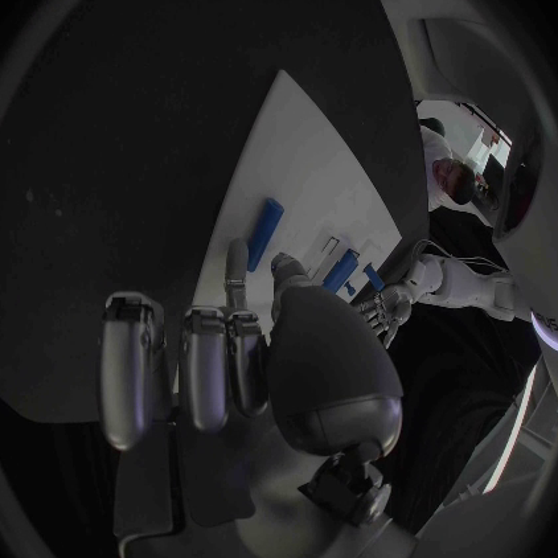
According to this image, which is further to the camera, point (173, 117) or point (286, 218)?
point (286, 218)

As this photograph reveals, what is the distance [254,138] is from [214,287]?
0.351ft

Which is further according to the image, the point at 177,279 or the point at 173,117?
the point at 177,279

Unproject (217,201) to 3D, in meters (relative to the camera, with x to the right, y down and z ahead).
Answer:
(-0.042, -0.043, 0.115)

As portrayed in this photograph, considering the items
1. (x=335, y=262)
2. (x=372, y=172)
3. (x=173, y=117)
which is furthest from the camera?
(x=335, y=262)

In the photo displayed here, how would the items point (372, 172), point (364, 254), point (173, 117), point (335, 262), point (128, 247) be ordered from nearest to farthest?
point (173, 117) → point (128, 247) → point (372, 172) → point (335, 262) → point (364, 254)

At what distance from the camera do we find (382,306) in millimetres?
419

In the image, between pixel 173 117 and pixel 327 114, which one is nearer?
pixel 173 117

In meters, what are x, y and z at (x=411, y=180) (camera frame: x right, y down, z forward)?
(0.216, -0.128, 0.229)

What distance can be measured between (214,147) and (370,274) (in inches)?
11.79

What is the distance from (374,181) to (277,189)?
13.2 centimetres

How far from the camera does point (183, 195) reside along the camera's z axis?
0.10 metres

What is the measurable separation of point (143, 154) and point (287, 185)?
10.0cm

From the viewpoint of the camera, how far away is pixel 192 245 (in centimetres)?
12.5

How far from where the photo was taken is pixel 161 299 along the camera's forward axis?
0.453 feet

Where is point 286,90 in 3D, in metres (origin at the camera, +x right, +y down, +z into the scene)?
(0.006, -0.092, 0.087)

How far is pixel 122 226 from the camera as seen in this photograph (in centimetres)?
8.6

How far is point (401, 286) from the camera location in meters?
0.40

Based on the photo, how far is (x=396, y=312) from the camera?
0.38 m

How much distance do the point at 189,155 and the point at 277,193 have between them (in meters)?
0.07

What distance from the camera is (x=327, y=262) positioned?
8.25 inches

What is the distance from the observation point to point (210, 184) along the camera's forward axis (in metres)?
0.10

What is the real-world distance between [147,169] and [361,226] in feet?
0.78
